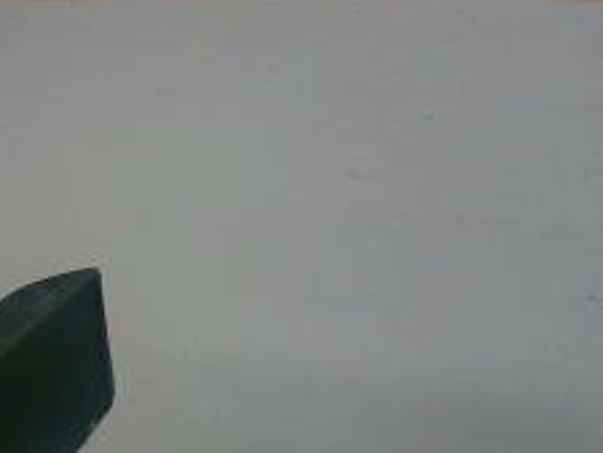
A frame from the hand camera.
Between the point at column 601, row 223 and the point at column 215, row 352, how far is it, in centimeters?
Somewhere around 14.6 cm.
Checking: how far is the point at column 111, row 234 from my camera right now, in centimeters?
24.3 cm, roughly.
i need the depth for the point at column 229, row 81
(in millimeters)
About 315 mm.
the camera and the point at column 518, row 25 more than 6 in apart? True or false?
true
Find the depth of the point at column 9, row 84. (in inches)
The camera is 13.6 in from the point at column 9, row 84.
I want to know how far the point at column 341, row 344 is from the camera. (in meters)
About 0.189 m from the camera.
